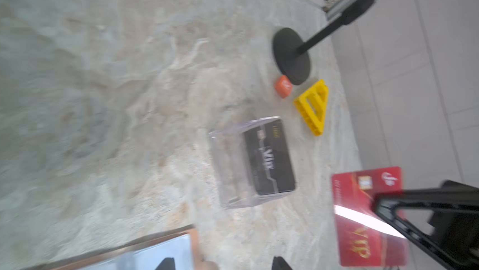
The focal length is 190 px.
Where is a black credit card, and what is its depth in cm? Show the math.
Location: (269, 157)
Endpoints: (249, 162), (289, 154)
Apparent size = √((289 - 249)² + (162 - 154)²) = 41 px
Real size ≈ 5.4 cm
Distance from the camera = focal length × real size / apparent size = 190 × 5.4 / 41 = 25.0 cm
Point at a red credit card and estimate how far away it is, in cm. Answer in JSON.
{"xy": [371, 215], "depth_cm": 18.1}
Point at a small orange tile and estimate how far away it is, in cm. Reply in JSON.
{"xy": [283, 86], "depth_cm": 36.2}
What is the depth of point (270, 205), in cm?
31.5
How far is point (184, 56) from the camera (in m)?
0.262
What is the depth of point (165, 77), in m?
0.242
